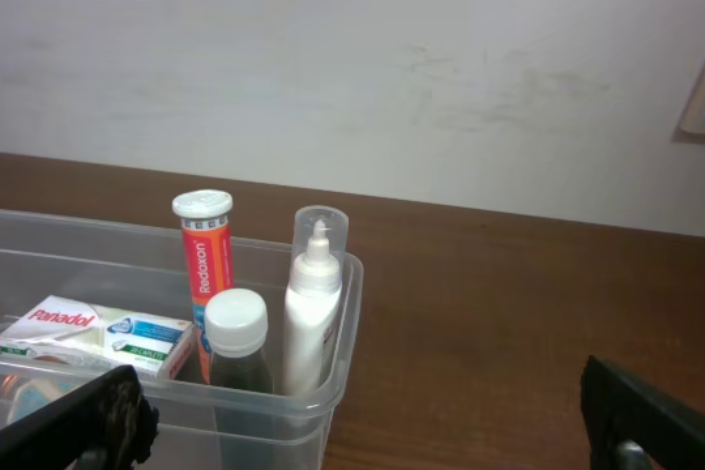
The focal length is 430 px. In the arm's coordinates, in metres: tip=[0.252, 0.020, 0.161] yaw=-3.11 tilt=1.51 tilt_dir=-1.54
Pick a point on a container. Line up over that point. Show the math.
Container: pixel (63, 226)
Where the gripper would land: below the image
Offset right in the image: about -0.202 m
Offset up in the image: about 0.204 m
Image right, in the arm's axes = (cos(yaw), sin(yaw)) = (cos(-3.11), sin(-3.11)) = (-1.000, -0.032)
Image up, in the arm's axes = (-sin(yaw), cos(yaw)) = (0.032, -1.000)
Move = offset right * image right + offset up * image up = -0.202 * (-1.000, -0.032) + 0.204 * (0.032, -1.000) = (0.209, -0.198) m
Target = tip + move = (0.252, 0.020) + (0.209, -0.198) = (0.461, -0.178) m
Distance to move = sqrt(0.209^2 + (-0.198)^2) = 0.288 m
Already lined up (within 0.02 m)? 0.288 >= 0.02, so no
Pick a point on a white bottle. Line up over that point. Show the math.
White bottle: pixel (316, 307)
Where the gripper would land: below the image
Offset right in the image: about -0.011 m
Offset up in the image: about 0.122 m
Image right, in the arm's axes = (cos(yaw), sin(yaw)) = (cos(-3.11), sin(-3.11)) = (-1.000, -0.032)
Image up, in the arm's axes = (-sin(yaw), cos(yaw)) = (0.032, -1.000)
Move = offset right * image right + offset up * image up = -0.011 * (-1.000, -0.032) + 0.122 * (0.032, -1.000) = (0.015, -0.122) m
Target = tip + move = (0.252, 0.020) + (0.015, -0.122) = (0.267, -0.102) m
Distance to move = sqrt(0.015^2 + (-0.122)^2) = 0.123 m
Already lined up (within 0.02 m)? 0.123 >= 0.02, so no
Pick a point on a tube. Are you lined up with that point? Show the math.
Tube: pixel (203, 263)
Where the gripper would land: below the image
Offset right in the image: about -0.081 m
Offset up in the image: about 0.149 m
Image right, in the arm's axes = (cos(yaw), sin(yaw)) = (cos(-3.11), sin(-3.11)) = (-1.000, -0.032)
Image up, in the arm's axes = (-sin(yaw), cos(yaw)) = (0.032, -1.000)
Move = offset right * image right + offset up * image up = -0.081 * (-1.000, -0.032) + 0.149 * (0.032, -1.000) = (0.086, -0.146) m
Target = tip + move = (0.252, 0.020) + (0.086, -0.146) = (0.338, -0.126) m
Distance to move = sqrt(0.086^2 + (-0.146)^2) = 0.169 m
Lined up (within 0.02 m)? 0.169 >= 0.02, so no
